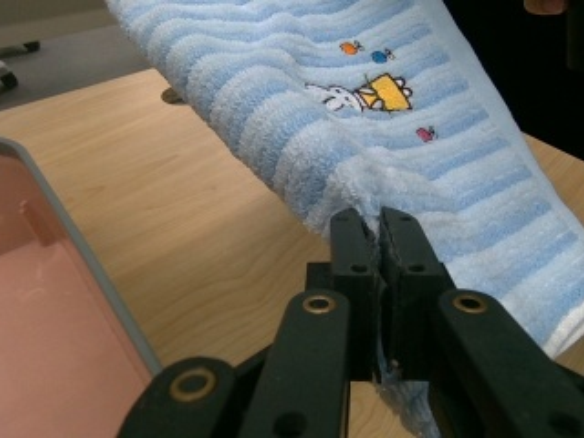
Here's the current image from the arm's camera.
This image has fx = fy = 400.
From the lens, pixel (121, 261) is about 304 mm away.
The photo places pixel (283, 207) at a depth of 341 mm.
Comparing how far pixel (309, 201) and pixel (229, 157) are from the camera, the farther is pixel (229, 157).
